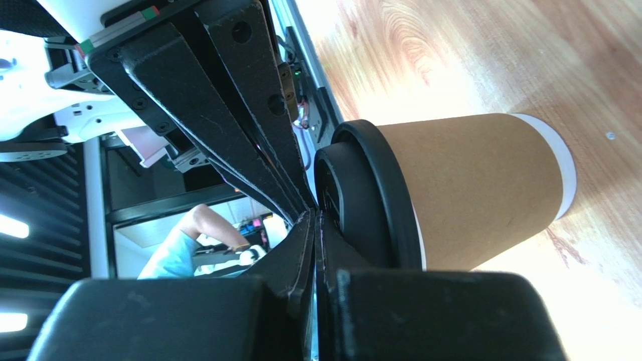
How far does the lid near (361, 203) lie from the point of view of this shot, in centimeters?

Roughly 11.8 centimeters

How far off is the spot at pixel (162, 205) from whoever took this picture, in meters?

Roughly 4.392 meters

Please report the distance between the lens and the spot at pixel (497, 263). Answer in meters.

Roughly 0.208 meters

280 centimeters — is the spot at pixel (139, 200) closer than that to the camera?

No

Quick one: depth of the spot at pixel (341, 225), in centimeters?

Roughly 11.9 centimeters

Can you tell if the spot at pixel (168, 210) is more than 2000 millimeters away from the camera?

Yes

